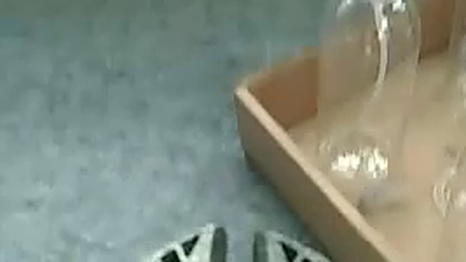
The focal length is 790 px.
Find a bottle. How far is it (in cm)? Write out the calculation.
Location: (370, 23)
Edge pixels: (322, 37), (418, 47)
Span in pixels = sqrt((418 - 322)**2 + (47 - 37)**2) = 97 px
Physical span ~ 3.8 cm
Distance from the camera = focal length * physical span / span in pixels = 790 * 3.8 / 97 = 30.9 cm
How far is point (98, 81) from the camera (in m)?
0.41
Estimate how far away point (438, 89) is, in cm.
40.0
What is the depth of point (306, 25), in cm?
43.7
